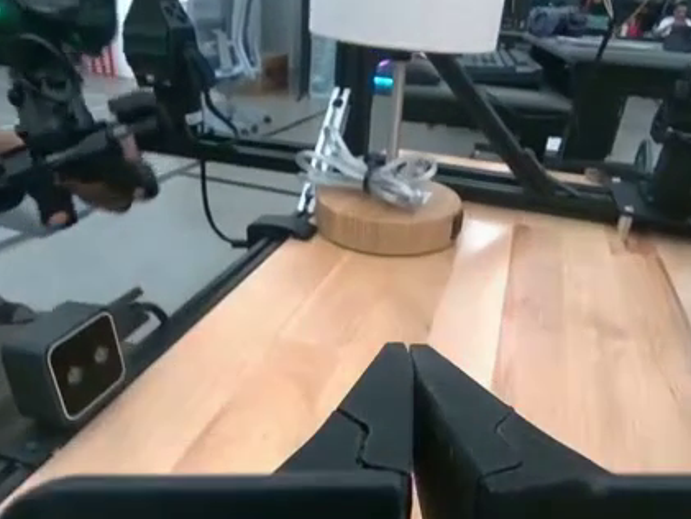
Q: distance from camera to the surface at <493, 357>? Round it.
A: 34 cm
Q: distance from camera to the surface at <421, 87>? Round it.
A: 92 cm
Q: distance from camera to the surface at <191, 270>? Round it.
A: 204 cm
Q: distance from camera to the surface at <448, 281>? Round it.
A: 43 cm
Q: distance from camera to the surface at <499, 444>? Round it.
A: 7 cm
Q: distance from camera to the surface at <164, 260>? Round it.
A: 210 cm
